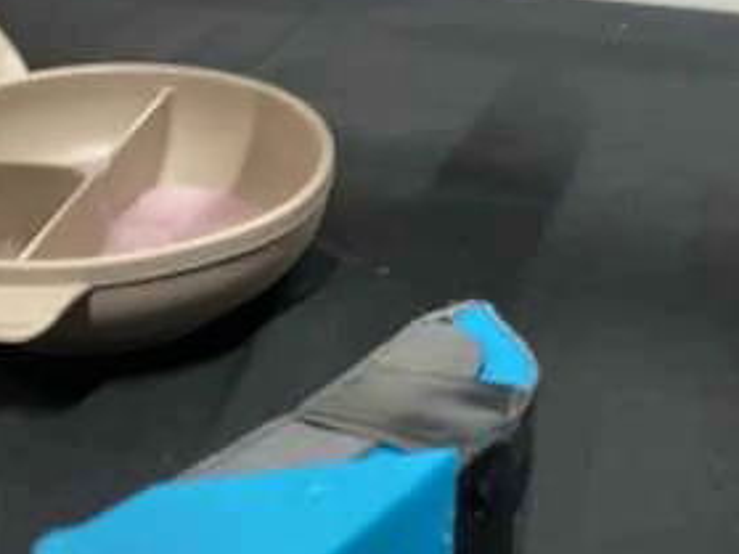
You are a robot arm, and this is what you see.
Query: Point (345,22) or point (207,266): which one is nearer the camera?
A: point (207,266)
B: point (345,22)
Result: A
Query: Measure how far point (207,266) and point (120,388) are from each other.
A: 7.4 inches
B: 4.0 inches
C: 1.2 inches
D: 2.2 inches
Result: D
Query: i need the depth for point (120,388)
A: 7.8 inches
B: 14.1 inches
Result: B
